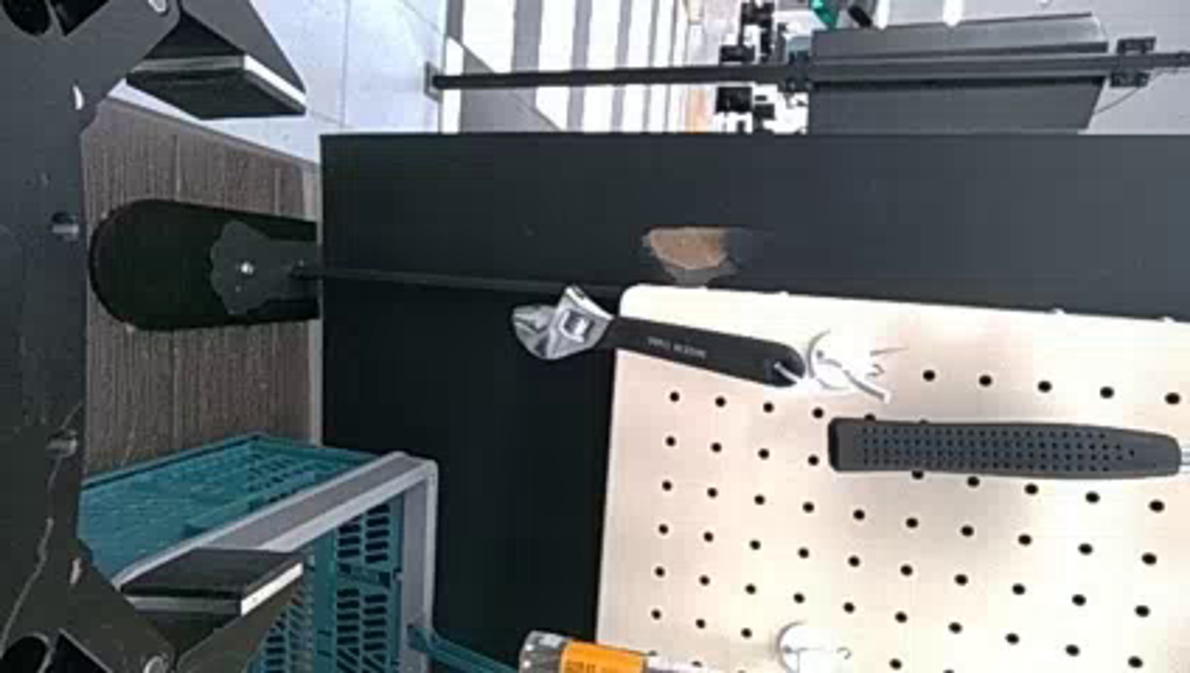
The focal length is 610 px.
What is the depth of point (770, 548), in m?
0.379
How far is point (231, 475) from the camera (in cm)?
38.9
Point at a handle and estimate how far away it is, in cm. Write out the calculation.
Position in the image: (1003, 450)
Edge pixels: (1004, 474), (1005, 424)
Apparent size = √((1005 − 1004)² + (474 − 424)²) = 50 px
True size ≈ 2.2 cm
Distance from the camera = focal length × true size / apparent size = 610 × 2.2 / 50 = 26.8 cm
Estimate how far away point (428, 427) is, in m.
0.491
